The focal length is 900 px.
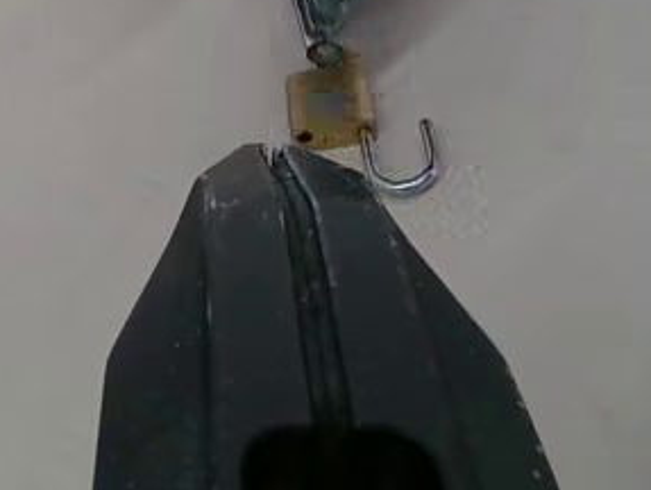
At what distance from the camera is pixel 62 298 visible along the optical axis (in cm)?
22.1

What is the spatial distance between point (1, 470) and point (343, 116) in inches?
4.59

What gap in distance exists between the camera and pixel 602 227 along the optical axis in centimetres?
20.3

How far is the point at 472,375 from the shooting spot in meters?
0.068

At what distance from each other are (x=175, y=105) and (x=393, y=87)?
62 millimetres

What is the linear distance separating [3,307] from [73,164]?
4.7 centimetres

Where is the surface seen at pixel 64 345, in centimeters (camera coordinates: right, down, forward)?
(-6.2, 2.4, 21.2)

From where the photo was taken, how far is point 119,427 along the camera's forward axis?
0.064 metres

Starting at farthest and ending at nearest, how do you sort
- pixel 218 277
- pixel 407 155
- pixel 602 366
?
pixel 407 155 → pixel 602 366 → pixel 218 277

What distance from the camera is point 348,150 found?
22.8 cm

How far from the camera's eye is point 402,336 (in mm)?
67

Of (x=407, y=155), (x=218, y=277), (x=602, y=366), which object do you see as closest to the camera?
(x=218, y=277)

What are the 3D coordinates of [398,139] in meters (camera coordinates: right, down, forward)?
(0.018, -0.027, 0.227)

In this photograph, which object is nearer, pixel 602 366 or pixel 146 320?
pixel 146 320

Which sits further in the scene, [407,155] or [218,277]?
[407,155]

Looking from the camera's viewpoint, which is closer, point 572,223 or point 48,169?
point 572,223

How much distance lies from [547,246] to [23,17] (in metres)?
0.195

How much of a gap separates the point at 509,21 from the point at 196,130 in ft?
0.292

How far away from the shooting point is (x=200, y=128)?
24.4 cm

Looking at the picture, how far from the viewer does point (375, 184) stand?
22.0 centimetres

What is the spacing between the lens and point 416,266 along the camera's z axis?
74 mm

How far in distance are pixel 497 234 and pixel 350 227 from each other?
137mm

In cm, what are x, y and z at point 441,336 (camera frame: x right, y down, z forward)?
(0.8, 0.7, 6.9)
